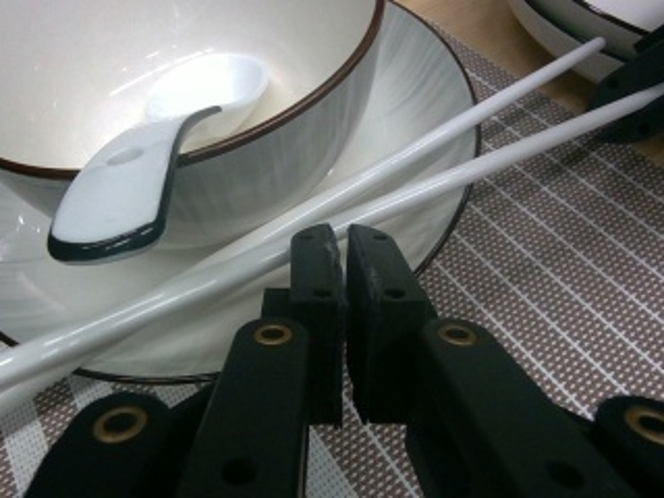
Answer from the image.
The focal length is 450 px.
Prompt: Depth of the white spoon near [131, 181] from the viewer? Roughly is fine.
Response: 68 millimeters

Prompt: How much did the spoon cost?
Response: I can't tell the spoon's price from a photo.

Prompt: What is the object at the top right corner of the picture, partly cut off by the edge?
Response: A white dish with a dark rim

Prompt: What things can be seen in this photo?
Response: There is a bowl with a spoon in it, a plate under the bowl, two white sticks like chopsticks, part of another dish, a woven mat and black gripper fingers.

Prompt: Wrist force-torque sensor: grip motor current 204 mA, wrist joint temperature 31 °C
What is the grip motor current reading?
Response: The grip motor current reads 204 mA.

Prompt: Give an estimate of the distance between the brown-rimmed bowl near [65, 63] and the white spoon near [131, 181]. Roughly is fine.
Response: 102 millimeters

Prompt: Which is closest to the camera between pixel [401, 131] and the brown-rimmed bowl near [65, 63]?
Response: the brown-rimmed bowl near [65, 63]

